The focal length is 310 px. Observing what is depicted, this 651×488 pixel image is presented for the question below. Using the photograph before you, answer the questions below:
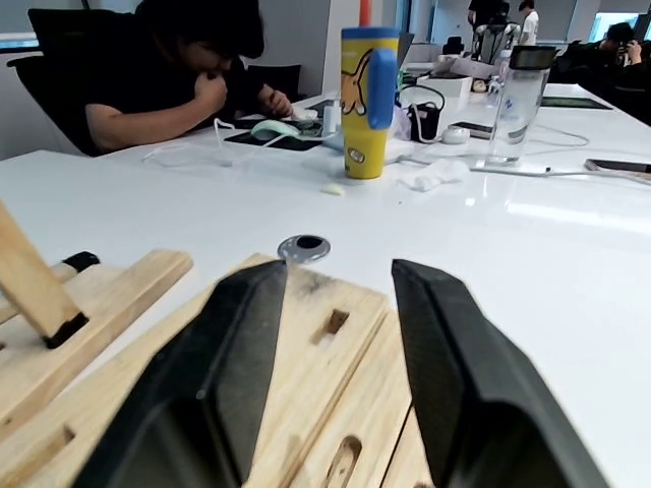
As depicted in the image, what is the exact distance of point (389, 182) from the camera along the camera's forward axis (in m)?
0.51

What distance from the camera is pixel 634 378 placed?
0.651 ft

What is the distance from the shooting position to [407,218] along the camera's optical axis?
1.314 feet

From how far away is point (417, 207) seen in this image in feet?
1.40

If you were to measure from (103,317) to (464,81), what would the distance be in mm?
1526

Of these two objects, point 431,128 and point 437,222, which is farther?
point 431,128

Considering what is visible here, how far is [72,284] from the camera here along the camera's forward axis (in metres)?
0.27

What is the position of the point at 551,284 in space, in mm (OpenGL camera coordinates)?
(202, -23, -282)

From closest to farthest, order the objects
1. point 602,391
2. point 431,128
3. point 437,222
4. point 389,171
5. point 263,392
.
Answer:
point 263,392, point 602,391, point 437,222, point 389,171, point 431,128

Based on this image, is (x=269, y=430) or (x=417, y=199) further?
(x=417, y=199)

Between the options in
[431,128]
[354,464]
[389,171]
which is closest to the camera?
[354,464]

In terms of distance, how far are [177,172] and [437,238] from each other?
0.48 meters

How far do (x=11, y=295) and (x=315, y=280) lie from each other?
7.50 inches

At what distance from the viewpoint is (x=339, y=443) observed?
5.91 inches

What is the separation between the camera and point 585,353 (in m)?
0.22

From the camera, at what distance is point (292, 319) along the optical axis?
8.55 inches

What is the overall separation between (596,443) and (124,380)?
26.7 cm

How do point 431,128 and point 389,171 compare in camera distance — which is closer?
point 389,171

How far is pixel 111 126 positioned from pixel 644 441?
0.95 metres

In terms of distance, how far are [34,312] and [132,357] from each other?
2.66 inches

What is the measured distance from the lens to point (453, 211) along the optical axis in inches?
16.25

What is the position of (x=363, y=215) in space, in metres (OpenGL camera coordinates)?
(0.045, 0.058, -0.411)

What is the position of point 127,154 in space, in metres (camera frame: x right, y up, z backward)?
(-0.445, 0.230, -0.680)
